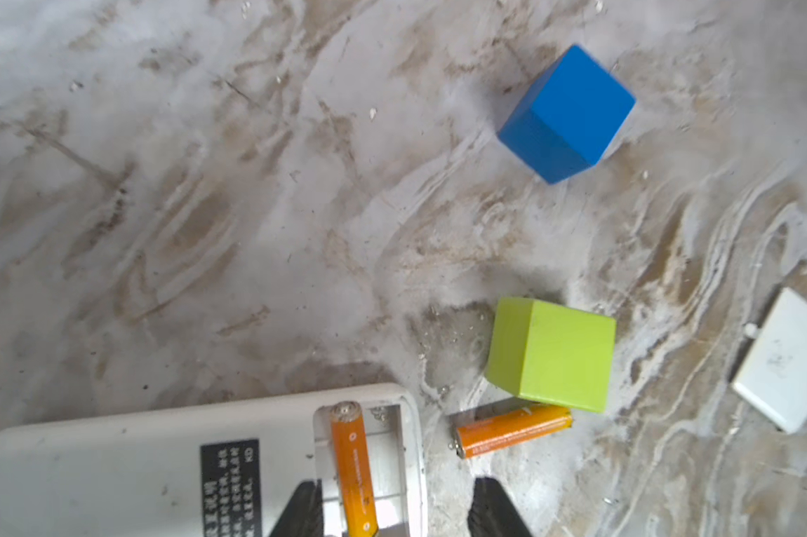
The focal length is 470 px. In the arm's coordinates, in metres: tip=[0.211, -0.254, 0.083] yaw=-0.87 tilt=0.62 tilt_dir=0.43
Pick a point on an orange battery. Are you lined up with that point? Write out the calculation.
Orange battery: pixel (347, 414)
Where the gripper would land if lowered vertically: (358, 439)
Gap right in the image: about -0.003 m
Gap up in the image: about 0.007 m
Image right, in the arm's axes = (cos(yaw), sin(yaw)) = (cos(-0.87), sin(-0.87)) = (0.645, -0.764)
Image up, in the arm's axes = (-sin(yaw), cos(yaw)) = (0.764, 0.645)
Move = gap right * image right + gap up * image up = -0.003 * (0.645, -0.764) + 0.007 * (0.764, 0.645) = (0.003, 0.007) m
New position = tip + move = (0.211, -0.254) + (0.003, 0.007) = (0.214, -0.247) m
Distance to move = sqrt(0.003^2 + 0.007^2) = 0.008 m
Lined up (within 0.02 m)? 0.008 < 0.02, so yes
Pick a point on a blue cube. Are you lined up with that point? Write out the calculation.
Blue cube: pixel (567, 119)
Where the gripper would land if lowered vertically: (358, 439)
Gap right in the image: about 0.070 m
Gap up in the image: about 0.097 m
Image right, in the arm's axes = (cos(yaw), sin(yaw)) = (cos(-0.87), sin(-0.87)) = (0.645, -0.764)
Image up, in the arm's axes = (-sin(yaw), cos(yaw)) = (0.764, 0.645)
Move = gap right * image right + gap up * image up = 0.070 * (0.645, -0.764) + 0.097 * (0.764, 0.645) = (0.119, 0.009) m
New position = tip + move = (0.211, -0.254) + (0.119, 0.009) = (0.330, -0.245) m
Distance to move = sqrt(0.119^2 + 0.009^2) = 0.119 m
Lined up (within 0.02 m)? 0.119 >= 0.02, so no
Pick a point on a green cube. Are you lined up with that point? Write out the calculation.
Green cube: pixel (553, 344)
Where the gripper would land if lowered vertically: (358, 439)
Gap right in the image: about 0.062 m
Gap up in the image: about 0.027 m
Image right, in the arm's axes = (cos(yaw), sin(yaw)) = (cos(-0.87), sin(-0.87)) = (0.645, -0.764)
Image up, in the arm's axes = (-sin(yaw), cos(yaw)) = (0.764, 0.645)
Move = gap right * image right + gap up * image up = 0.062 * (0.645, -0.764) + 0.027 * (0.764, 0.645) = (0.061, -0.030) m
New position = tip + move = (0.211, -0.254) + (0.061, -0.030) = (0.272, -0.284) m
Distance to move = sqrt(0.061^2 + (-0.030)^2) = 0.068 m
Lined up (within 0.02 m)? 0.068 >= 0.02, so no
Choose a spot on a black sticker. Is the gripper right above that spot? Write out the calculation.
Black sticker: pixel (230, 460)
Where the gripper would land if lowered vertically: (358, 439)
Gap right in the image: about -0.038 m
Gap up in the image: about -0.005 m
Image right, in the arm's axes = (cos(yaw), sin(yaw)) = (cos(-0.87), sin(-0.87)) = (0.645, -0.764)
Image up, in the arm's axes = (-sin(yaw), cos(yaw)) = (0.764, 0.645)
Move = gap right * image right + gap up * image up = -0.038 * (0.645, -0.764) + (-0.005) * (0.764, 0.645) = (-0.028, 0.026) m
New position = tip + move = (0.211, -0.254) + (-0.028, 0.026) = (0.183, -0.228) m
Distance to move = sqrt((-0.028)^2 + 0.026^2) = 0.038 m
Lined up (within 0.02 m)? 0.038 >= 0.02, so no
